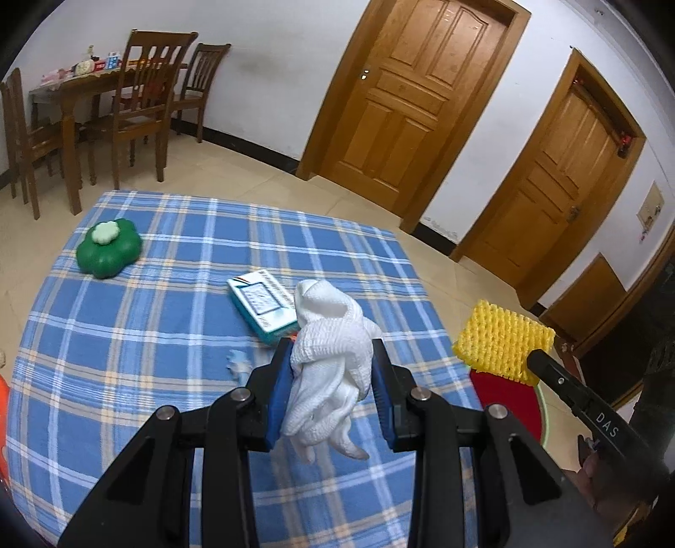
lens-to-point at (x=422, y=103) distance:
4.8 feet
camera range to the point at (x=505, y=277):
6.6 feet
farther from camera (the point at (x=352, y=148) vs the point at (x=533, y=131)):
The point at (x=352, y=148)
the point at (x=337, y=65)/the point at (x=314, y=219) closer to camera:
The point at (x=314, y=219)
